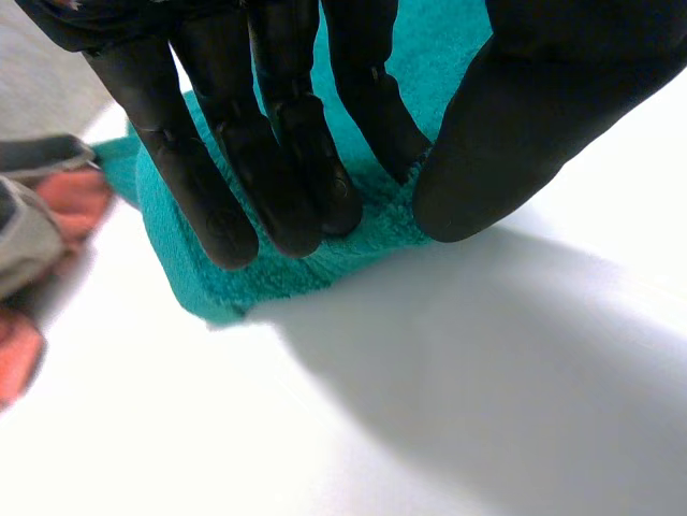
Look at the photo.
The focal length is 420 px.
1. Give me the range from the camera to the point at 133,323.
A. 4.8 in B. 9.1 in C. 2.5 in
B. 9.1 in
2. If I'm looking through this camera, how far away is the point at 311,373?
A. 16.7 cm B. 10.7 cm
A. 16.7 cm
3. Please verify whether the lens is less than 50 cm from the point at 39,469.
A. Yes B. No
A. Yes
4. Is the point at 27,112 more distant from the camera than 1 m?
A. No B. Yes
A. No
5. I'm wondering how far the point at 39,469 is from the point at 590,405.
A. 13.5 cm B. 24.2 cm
B. 24.2 cm
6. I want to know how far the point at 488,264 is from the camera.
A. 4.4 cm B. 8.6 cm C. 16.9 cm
C. 16.9 cm
